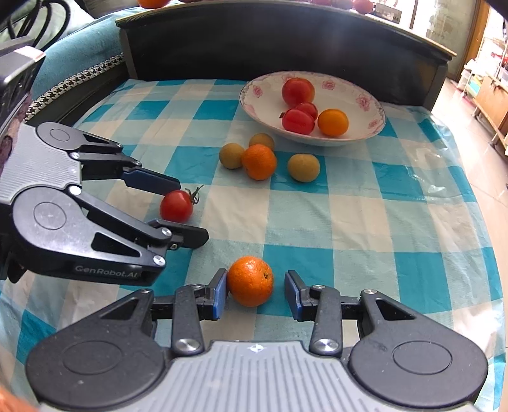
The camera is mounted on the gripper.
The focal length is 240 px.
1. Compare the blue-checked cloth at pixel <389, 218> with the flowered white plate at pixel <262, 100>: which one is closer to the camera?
the blue-checked cloth
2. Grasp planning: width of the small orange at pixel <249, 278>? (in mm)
27 mm
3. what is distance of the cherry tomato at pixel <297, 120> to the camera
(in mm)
234 mm
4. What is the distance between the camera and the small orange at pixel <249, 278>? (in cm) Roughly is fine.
13 cm
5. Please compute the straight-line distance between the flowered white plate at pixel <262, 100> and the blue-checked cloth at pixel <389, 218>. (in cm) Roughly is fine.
22 cm
